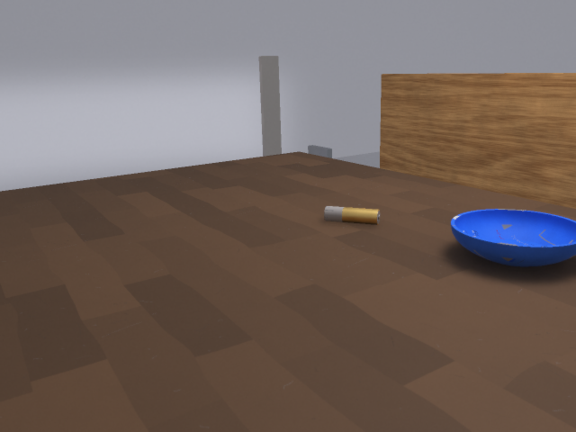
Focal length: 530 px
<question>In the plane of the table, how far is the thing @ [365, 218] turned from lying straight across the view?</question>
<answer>Approx. 21°</answer>
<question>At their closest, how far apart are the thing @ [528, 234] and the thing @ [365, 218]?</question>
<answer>Approx. 0.101 m</answer>
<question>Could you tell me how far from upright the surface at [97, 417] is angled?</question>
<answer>Approx. 90°</answer>
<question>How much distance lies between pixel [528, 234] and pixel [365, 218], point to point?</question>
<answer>Approx. 0.175 m</answer>
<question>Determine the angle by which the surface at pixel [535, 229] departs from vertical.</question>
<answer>Approx. 47°</answer>
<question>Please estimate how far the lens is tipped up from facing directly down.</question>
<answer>Approx. 74°</answer>
